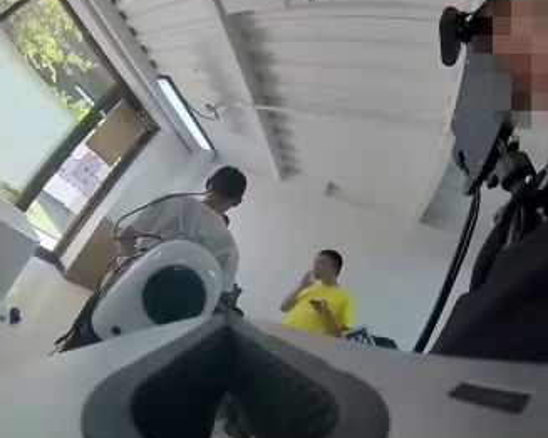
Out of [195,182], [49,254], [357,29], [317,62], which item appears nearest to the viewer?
[357,29]

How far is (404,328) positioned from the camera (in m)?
4.059

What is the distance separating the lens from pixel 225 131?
17.466 feet

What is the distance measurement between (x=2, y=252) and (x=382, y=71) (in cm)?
484.0

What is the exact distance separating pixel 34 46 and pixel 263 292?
6259 mm

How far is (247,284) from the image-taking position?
191.24 inches

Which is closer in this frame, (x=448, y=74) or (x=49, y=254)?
(x=448, y=74)

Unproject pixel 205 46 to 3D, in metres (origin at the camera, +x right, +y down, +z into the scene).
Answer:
(-1.031, -2.751, 3.335)

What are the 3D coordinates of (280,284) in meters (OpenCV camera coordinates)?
(0.139, 1.233, 4.765)

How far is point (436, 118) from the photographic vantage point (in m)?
2.886

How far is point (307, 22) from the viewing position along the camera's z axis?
246.3 centimetres

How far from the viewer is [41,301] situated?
3.709 m

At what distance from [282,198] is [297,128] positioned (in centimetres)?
174.6

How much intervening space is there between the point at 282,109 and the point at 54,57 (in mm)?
4360

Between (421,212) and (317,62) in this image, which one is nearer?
(317,62)

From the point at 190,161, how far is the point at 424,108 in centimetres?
549.2

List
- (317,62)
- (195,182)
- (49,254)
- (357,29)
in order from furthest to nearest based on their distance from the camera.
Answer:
1. (195,182)
2. (49,254)
3. (317,62)
4. (357,29)

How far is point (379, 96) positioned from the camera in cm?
300.6

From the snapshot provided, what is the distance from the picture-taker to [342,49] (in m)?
2.616

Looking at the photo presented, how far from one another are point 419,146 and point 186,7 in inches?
157.03

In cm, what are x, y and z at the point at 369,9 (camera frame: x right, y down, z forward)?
(107.6, -210.4, 204.9)

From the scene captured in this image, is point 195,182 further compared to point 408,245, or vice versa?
point 195,182

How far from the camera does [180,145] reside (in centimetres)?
603.5
